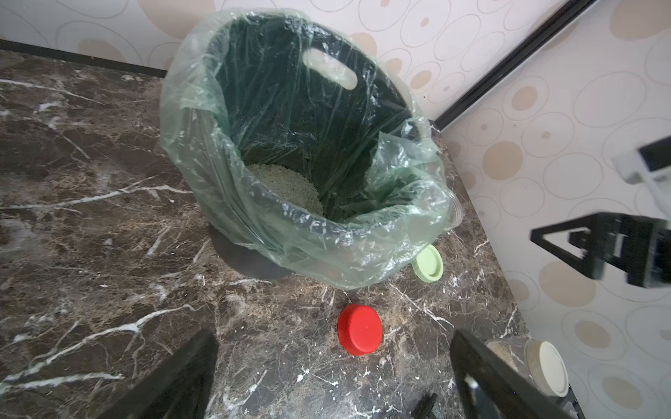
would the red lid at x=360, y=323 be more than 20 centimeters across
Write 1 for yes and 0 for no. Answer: 0
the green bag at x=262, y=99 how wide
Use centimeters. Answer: 22.5 centimeters, roughly.
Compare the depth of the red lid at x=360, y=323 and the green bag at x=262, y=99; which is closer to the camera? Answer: The green bag is nearer.
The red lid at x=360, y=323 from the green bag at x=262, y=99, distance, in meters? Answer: Somewhere around 0.328 meters.
